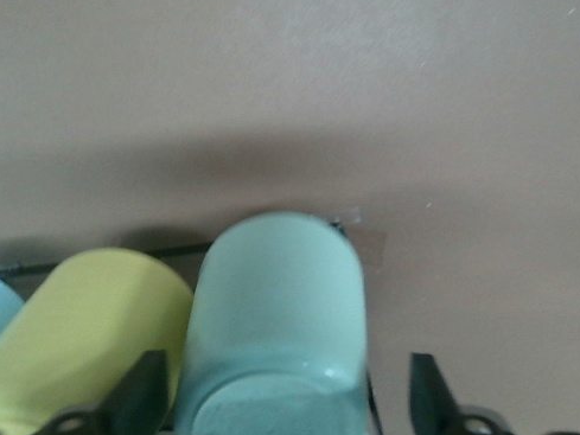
What is the direct line distance between the spot at x=281, y=360 and the spot at x=511, y=196 (centimeters)? Tell me briefly.
Answer:
Close to 20.8 centimeters.
Please report the distance between the lens and the spot at x=450, y=4. (Unit: centimeters) Tell me briefly.
Answer:
Depth: 24.9 centimeters.
How do the spot at x=218, y=4 and the spot at x=281, y=360 compare, which is closer to the camera? Tell me briefly.
Answer:
The nearer one is the spot at x=281, y=360.
